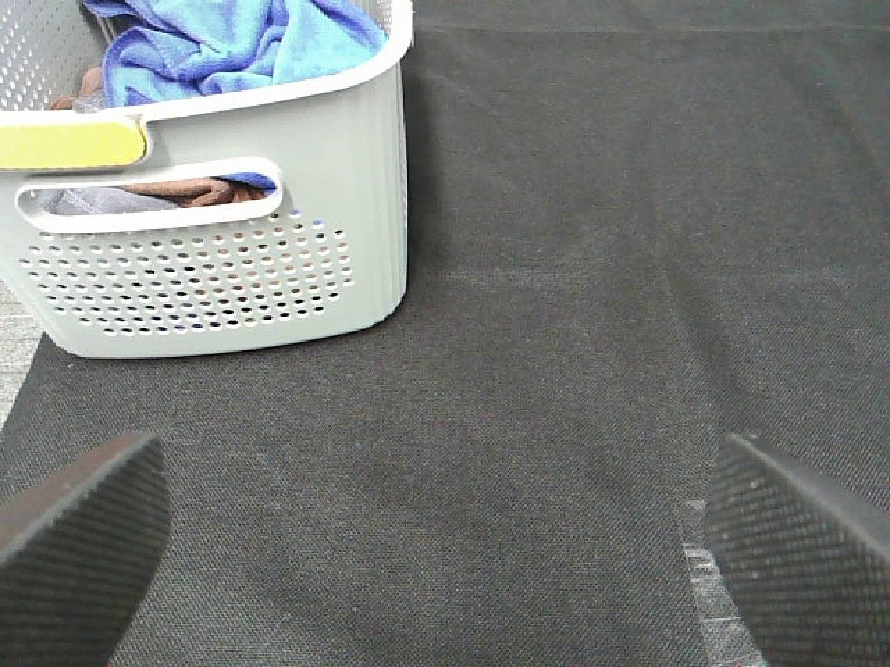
Q: What is the distance that the fingertips are from the yellow-green handle grip @ (x=70, y=143)?
A: The fingertips are 0.249 m from the yellow-green handle grip @ (x=70, y=143).
Q: Estimate the left/right move needed to align the gripper with the white perforated laundry basket @ (x=238, y=266).
A: Best guess: 0.107 m to the left.
Q: What's the approach distance from the fingertips to the white perforated laundry basket @ (x=238, y=266)?
A: Approx. 0.256 m.
